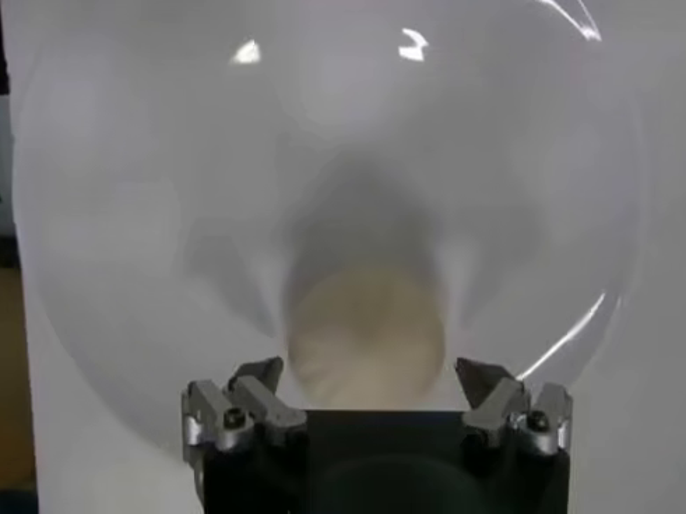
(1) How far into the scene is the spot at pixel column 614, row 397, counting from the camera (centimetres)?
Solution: 26.6 cm.
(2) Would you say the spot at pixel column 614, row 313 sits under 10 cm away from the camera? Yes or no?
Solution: No
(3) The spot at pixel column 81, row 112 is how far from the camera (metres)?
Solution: 0.233 m or so.
